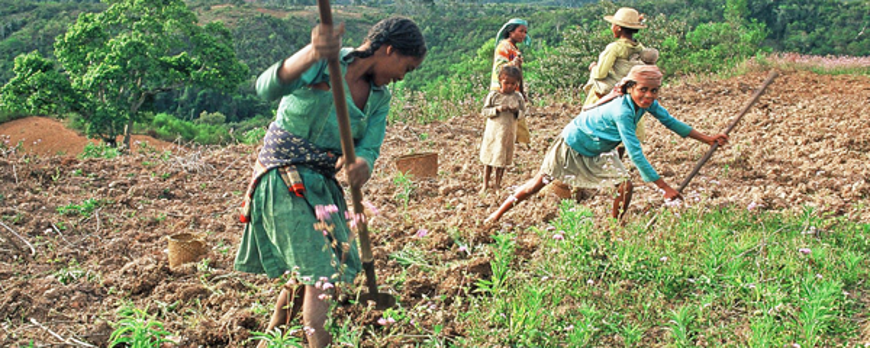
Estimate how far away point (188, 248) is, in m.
4.148
